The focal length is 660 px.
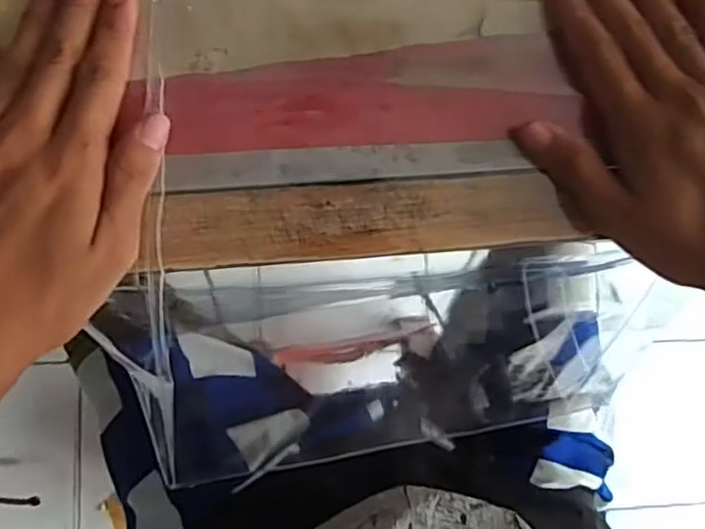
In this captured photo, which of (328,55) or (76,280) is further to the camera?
(328,55)

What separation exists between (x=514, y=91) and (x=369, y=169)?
0.081m

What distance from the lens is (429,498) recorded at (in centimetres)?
44.2

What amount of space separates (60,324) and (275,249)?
93 millimetres

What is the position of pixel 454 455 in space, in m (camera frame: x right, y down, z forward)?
(0.083, 0.152, 0.539)

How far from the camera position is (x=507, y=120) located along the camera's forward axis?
310 mm

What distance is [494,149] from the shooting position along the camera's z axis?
1.007 ft

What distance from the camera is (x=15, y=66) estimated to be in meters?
0.275

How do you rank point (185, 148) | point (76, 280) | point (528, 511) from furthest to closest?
point (528, 511), point (185, 148), point (76, 280)

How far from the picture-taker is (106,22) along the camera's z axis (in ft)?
0.919

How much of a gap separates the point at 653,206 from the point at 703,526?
48.17 inches

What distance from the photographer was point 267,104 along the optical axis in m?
0.298

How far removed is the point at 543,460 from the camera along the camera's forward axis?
521 millimetres

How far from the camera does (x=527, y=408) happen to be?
1.789 feet

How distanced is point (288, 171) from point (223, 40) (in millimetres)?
66

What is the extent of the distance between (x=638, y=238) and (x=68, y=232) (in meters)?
0.242

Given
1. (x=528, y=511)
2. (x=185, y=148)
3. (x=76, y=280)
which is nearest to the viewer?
(x=76, y=280)

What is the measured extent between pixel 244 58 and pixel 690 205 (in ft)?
0.685

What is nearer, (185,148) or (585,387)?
(185,148)

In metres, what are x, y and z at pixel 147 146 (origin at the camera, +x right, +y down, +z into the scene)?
(-0.087, -0.050, 0.280)

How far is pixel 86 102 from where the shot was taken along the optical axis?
27.1cm

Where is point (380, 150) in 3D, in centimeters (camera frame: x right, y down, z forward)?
(1.3, -5.3, 30.2)

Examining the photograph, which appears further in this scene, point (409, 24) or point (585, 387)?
point (585, 387)
